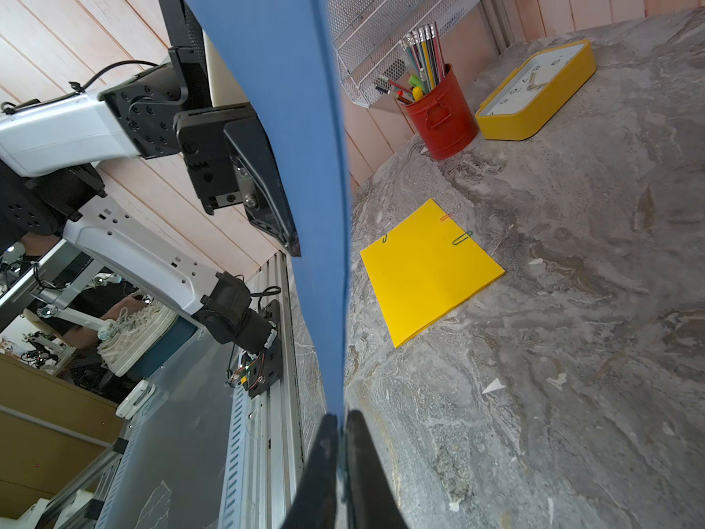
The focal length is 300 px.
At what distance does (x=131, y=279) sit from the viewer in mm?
419

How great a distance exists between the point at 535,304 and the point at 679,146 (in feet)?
0.650

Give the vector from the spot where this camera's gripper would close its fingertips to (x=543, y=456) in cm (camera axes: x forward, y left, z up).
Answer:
(12.7, -14.3, -8.2)

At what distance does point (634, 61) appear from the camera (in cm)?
39.6

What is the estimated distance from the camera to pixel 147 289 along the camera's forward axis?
0.431m

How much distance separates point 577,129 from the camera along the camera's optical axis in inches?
15.40

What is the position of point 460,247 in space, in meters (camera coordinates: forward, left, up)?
(0.400, -0.144, 0.022)

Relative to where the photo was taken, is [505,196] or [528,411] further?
[505,196]

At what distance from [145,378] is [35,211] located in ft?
2.377

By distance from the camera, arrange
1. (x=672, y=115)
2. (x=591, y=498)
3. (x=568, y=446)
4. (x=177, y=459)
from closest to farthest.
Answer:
(x=591, y=498), (x=568, y=446), (x=672, y=115), (x=177, y=459)

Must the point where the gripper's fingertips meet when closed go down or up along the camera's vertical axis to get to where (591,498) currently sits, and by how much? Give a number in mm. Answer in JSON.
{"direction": "down", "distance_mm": 91}

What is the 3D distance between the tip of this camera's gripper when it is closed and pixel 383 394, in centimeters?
26.4

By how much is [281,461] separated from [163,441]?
0.400 m

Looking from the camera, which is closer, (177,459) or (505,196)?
(505,196)

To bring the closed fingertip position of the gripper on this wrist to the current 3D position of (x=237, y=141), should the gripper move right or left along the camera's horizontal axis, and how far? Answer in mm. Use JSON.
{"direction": "left", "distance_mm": 66}

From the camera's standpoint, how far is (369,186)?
708 millimetres

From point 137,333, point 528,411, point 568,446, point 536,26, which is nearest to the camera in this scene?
point 568,446

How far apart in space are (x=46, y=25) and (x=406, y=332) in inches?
32.37

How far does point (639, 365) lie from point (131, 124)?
0.445 meters

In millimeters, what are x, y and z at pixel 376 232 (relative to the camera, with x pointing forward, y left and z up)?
(563, -44, 58)

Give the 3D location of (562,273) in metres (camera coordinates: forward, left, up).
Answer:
(0.294, -0.205, -0.008)

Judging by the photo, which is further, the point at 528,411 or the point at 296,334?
the point at 296,334

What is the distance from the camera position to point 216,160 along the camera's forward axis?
19.4cm

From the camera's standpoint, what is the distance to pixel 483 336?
0.307 m

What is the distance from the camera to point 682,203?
10.36 inches

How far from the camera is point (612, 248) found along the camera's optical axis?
0.911ft

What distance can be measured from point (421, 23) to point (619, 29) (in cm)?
31.7
